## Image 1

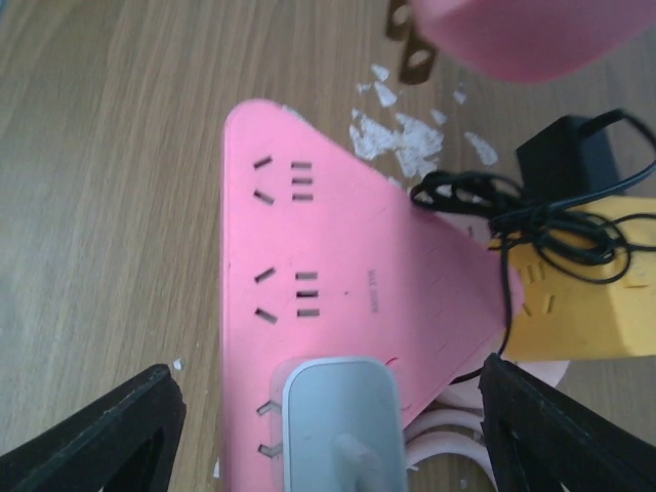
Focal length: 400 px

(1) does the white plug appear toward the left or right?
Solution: Right
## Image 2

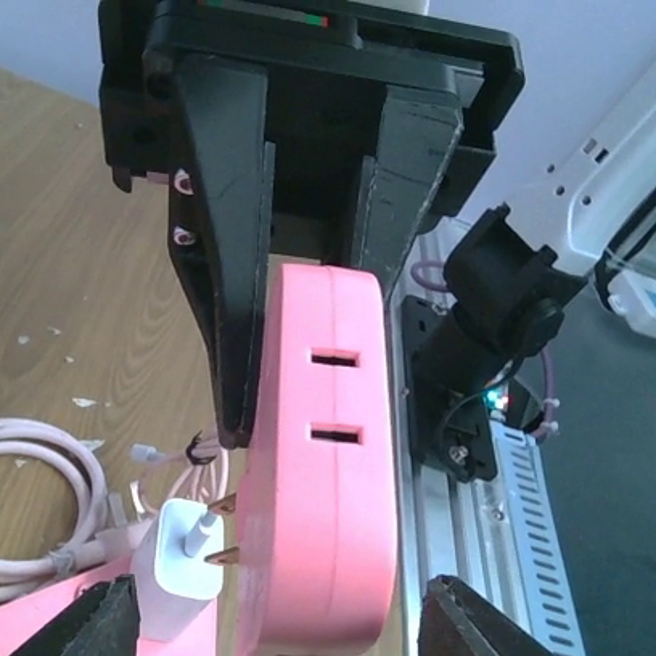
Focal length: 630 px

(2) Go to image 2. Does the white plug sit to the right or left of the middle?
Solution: Left
